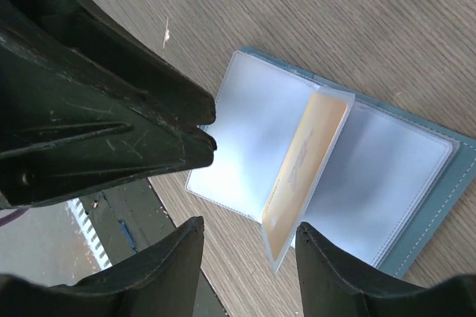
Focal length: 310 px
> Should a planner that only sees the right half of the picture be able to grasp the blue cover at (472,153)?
yes
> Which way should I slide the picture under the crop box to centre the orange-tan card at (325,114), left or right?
left
